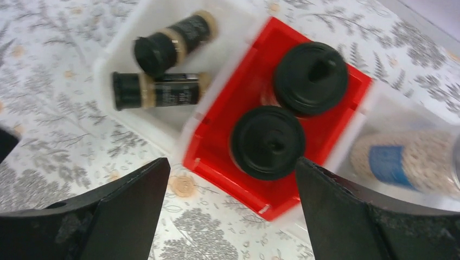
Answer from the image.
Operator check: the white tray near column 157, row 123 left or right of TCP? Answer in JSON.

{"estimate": "left"}

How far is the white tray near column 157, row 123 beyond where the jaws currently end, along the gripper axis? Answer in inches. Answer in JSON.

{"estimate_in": 4.2}

